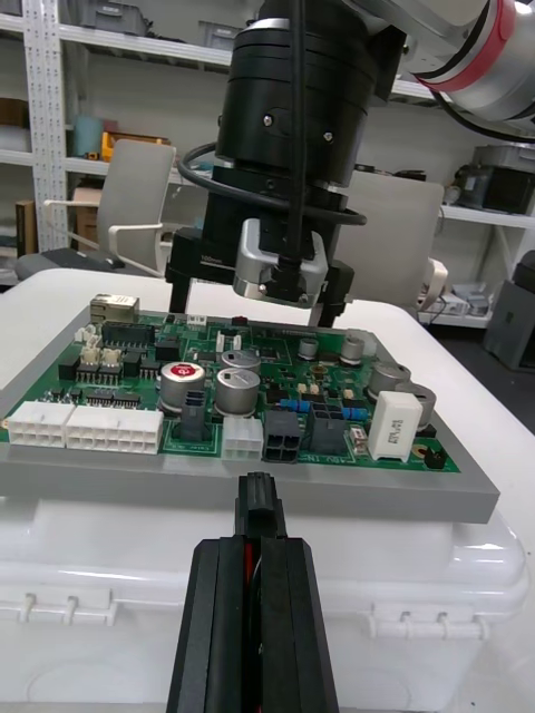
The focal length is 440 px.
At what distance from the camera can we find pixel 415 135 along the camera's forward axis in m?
2.721

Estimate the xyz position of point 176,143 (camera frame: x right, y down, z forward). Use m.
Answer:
(-0.509, -1.240, 2.542)

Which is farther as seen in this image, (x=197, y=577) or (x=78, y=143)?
(x=78, y=143)

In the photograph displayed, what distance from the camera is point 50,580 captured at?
16.1cm

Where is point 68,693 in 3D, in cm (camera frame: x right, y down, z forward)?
(-9.2, 16.0, 20.4)

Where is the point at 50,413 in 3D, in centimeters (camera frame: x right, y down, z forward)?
(-7.3, 2.0, 15.0)

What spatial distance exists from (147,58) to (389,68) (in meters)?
2.518

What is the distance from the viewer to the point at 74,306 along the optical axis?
26.47 inches

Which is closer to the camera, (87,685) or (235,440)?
(235,440)

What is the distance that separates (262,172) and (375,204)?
1628mm

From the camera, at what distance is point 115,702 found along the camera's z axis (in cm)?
20.7

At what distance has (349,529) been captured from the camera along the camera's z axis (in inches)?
6.44

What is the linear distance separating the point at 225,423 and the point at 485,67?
0.314 m

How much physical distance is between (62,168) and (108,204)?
24.26 inches

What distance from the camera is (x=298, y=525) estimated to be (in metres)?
0.161

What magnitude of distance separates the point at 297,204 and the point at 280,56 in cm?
10.6

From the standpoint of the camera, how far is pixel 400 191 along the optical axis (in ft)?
5.676

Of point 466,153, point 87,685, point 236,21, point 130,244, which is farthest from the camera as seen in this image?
point 466,153

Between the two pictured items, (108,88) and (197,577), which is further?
(108,88)

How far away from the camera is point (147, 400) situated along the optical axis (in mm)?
184

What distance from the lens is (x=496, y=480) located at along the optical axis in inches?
16.18

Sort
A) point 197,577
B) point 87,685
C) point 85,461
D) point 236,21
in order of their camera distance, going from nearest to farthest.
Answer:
1. point 197,577
2. point 85,461
3. point 87,685
4. point 236,21

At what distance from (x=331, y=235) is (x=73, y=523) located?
7.90 inches
